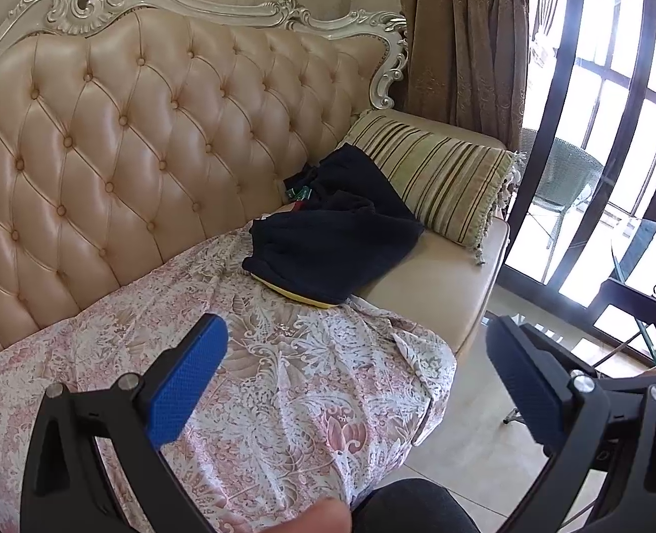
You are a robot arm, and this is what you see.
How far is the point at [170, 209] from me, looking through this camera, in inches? 26.5 inches
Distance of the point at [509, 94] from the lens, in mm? 795 millimeters
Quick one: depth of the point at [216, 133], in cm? 67.9 centimeters
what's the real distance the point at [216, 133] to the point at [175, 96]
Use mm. 147 millimeters
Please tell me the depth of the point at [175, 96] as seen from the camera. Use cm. 56.2 centimeters
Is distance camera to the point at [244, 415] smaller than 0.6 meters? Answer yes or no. yes
